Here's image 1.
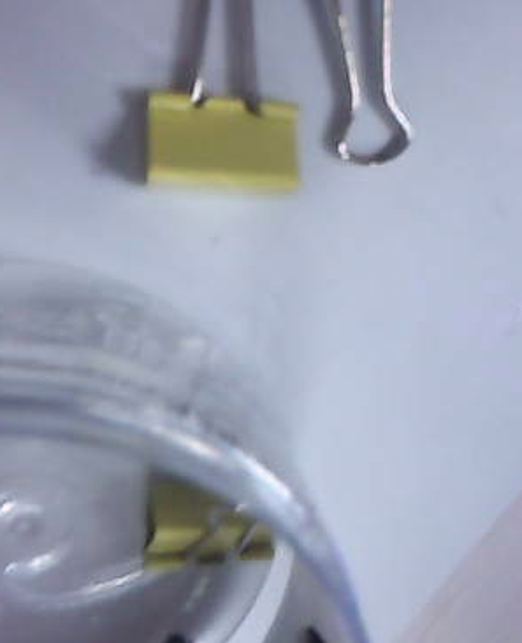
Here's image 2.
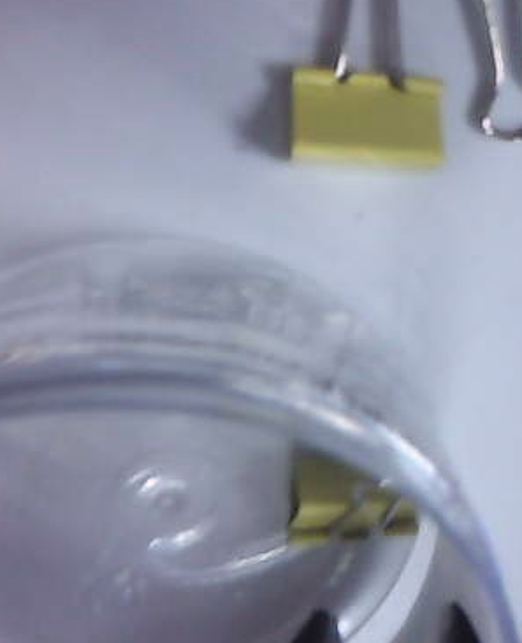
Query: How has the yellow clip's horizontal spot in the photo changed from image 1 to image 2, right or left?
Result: right
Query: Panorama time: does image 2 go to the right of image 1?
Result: no
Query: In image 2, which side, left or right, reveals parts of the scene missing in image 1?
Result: left
